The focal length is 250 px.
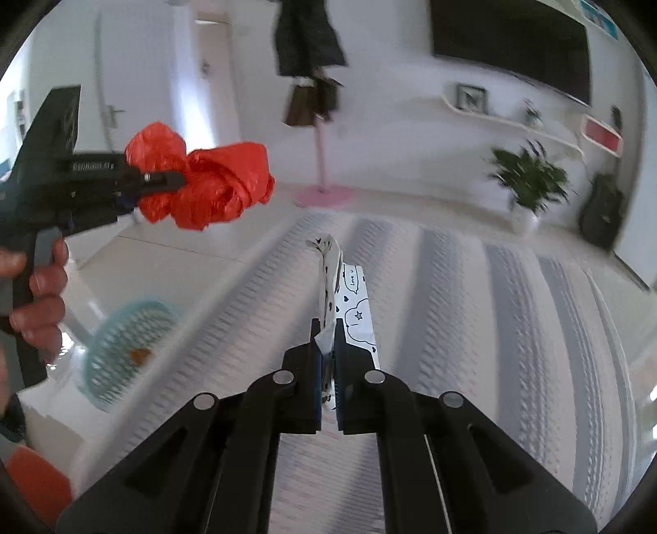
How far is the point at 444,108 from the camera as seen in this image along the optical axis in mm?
1142

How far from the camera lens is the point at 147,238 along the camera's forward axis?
139.0 centimetres

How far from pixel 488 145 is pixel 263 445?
167.0 centimetres

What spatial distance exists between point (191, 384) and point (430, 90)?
1.621m

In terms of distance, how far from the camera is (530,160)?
91.8 cm

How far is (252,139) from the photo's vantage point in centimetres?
168.0

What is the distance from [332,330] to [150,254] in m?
1.533

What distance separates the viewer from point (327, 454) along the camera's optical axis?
0.592 ft

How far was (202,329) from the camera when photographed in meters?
0.297

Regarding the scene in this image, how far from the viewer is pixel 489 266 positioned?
0.360 m

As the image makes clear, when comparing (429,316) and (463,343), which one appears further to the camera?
(429,316)

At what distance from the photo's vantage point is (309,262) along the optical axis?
394 mm

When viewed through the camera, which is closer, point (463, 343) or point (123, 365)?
point (463, 343)

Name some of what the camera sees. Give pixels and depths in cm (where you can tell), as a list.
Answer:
- white printed wrapper (341, 296)
- red bag (210, 181): 18.0 cm

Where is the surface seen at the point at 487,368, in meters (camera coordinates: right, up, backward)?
(0.179, -0.113, -0.227)

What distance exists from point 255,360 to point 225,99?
136.08 inches

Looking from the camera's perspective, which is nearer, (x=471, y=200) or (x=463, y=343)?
(x=463, y=343)

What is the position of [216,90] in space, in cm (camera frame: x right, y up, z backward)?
(-138.5, 219.6, -235.7)
